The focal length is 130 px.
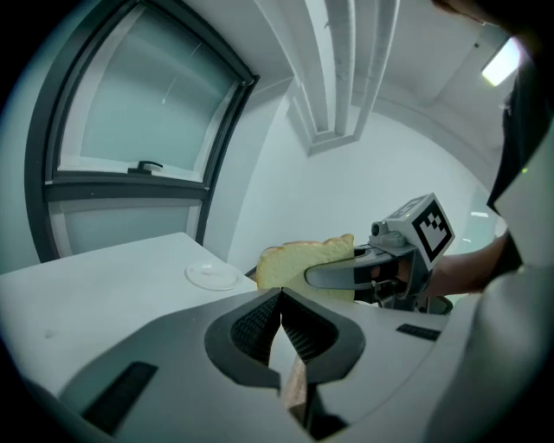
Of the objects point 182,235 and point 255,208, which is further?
point 255,208

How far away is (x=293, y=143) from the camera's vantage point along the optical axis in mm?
1048

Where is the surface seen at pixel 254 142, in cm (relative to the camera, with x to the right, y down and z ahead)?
(-14.0, -46.3, 68.3)

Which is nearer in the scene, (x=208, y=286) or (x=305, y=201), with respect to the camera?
(x=208, y=286)

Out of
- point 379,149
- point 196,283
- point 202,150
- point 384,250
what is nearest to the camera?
point 384,250

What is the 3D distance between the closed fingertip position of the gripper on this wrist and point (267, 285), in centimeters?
6.1

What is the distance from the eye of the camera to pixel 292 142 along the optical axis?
102.4cm

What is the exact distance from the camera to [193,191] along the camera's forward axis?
0.711m

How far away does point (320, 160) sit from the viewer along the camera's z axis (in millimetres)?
1474

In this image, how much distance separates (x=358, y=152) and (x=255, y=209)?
1.391m

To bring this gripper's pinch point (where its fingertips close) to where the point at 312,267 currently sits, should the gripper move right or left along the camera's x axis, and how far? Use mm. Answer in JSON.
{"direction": "right", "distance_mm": 33}

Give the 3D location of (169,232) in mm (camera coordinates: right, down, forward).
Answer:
(-728, 70, 725)

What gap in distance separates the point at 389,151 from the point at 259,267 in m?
1.902

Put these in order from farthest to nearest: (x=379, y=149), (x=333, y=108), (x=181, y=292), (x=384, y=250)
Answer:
(x=379, y=149)
(x=333, y=108)
(x=181, y=292)
(x=384, y=250)

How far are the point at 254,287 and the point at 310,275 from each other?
0.327 meters

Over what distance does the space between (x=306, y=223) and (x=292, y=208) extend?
273 mm

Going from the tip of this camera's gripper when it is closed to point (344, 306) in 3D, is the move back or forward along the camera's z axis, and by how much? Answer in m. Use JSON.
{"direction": "back", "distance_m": 0.039}

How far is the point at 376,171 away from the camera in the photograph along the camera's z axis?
4.110ft

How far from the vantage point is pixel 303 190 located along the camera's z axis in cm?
158.6

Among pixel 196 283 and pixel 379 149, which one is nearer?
pixel 196 283

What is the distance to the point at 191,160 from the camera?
67.2 centimetres

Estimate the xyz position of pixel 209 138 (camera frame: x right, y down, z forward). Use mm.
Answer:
(-432, -527, 691)

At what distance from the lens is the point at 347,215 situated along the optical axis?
1.426m

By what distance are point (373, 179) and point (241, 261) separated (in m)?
1.654

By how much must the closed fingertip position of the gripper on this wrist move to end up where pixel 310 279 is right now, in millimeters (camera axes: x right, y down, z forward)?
(30, 14, 34)

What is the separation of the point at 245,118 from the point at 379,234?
3.035 ft

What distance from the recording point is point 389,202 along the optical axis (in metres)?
1.230
